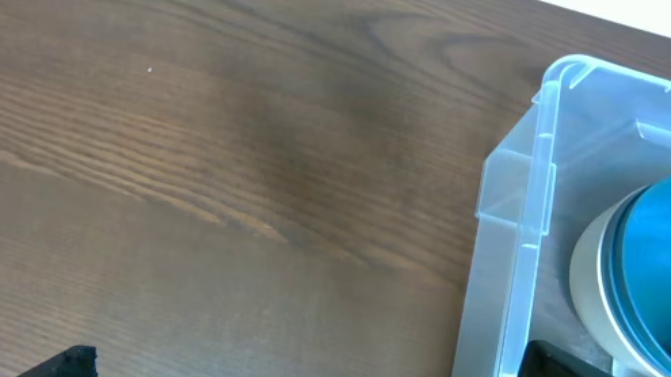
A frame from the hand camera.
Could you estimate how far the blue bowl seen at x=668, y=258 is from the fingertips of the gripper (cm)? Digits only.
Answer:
43
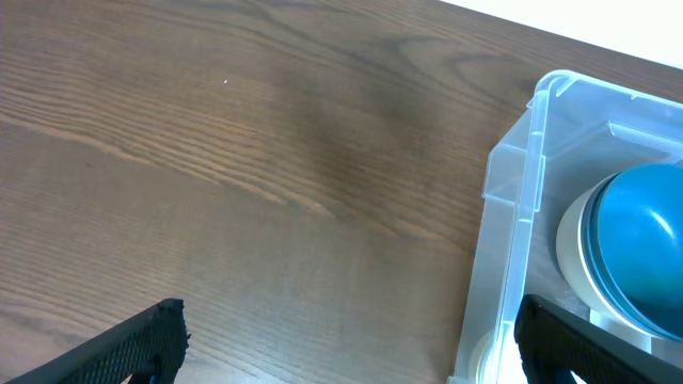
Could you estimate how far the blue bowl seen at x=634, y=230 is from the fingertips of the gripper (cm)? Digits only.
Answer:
43
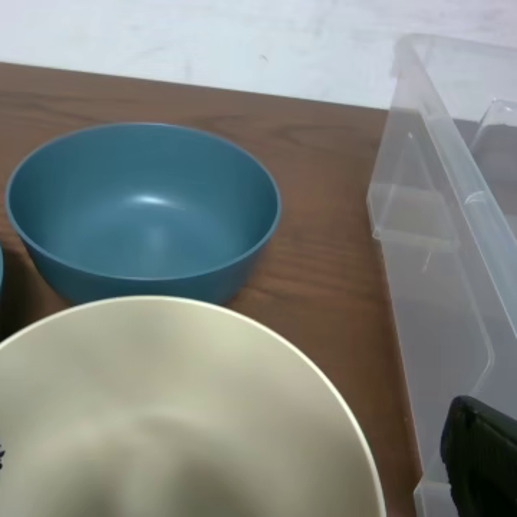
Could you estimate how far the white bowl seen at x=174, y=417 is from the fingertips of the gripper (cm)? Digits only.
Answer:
14
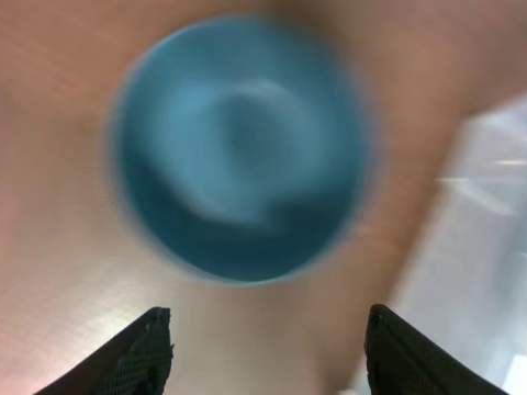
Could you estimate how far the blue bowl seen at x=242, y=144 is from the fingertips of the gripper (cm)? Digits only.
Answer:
21
